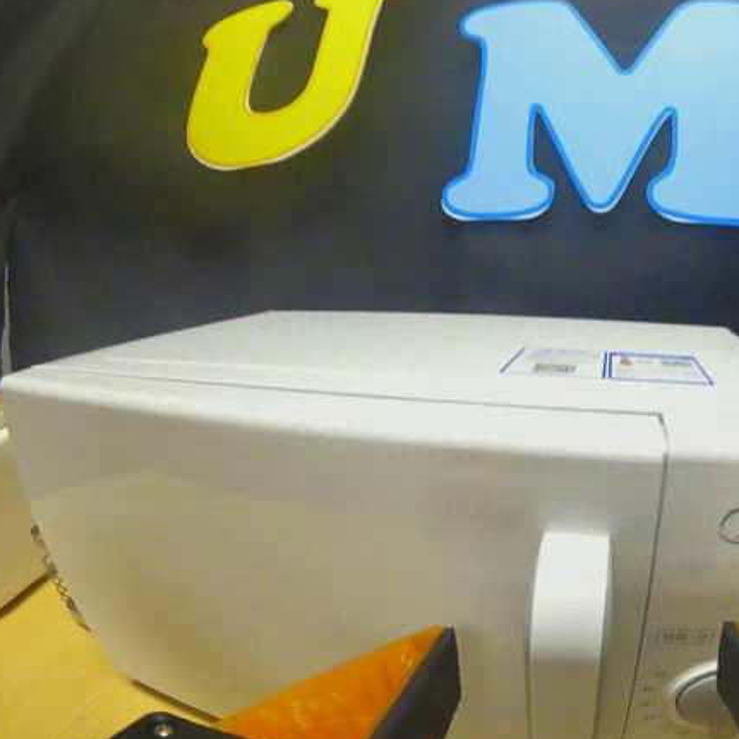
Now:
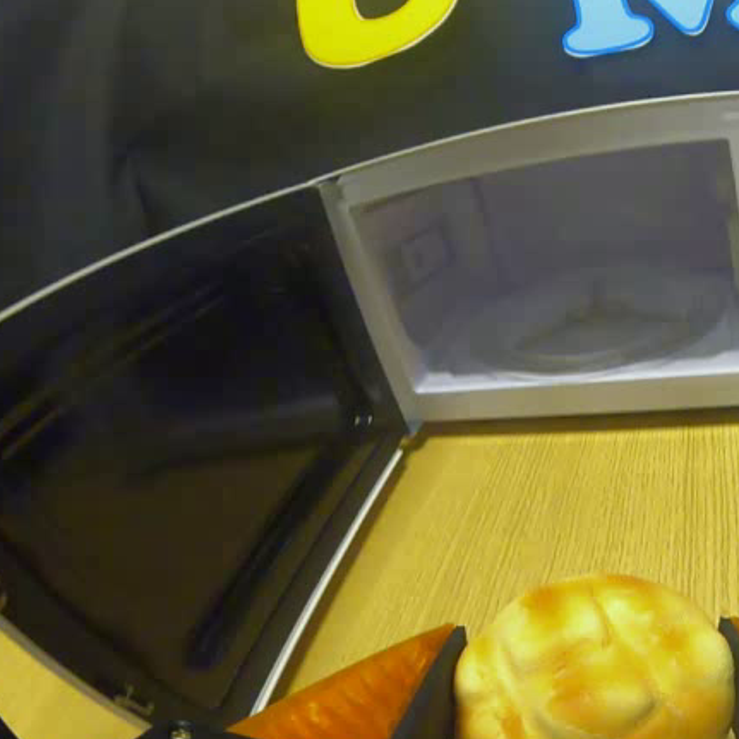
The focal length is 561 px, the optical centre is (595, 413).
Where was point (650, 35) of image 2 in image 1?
[547, 203]
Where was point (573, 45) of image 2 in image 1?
[453, 200]
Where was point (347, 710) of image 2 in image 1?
on the gripper
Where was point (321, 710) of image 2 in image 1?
on the gripper
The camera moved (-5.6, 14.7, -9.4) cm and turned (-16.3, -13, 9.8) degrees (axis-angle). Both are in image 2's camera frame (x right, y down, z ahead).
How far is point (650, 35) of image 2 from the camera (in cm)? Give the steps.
Match in image 1: (547, 203)
Lens distortion: too large to triangulate
Estimated depth: about 50.7 cm
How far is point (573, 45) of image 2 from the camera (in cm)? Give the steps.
Match in image 1: (453, 200)
Lens distortion: too large to triangulate
Estimated depth: about 53.2 cm
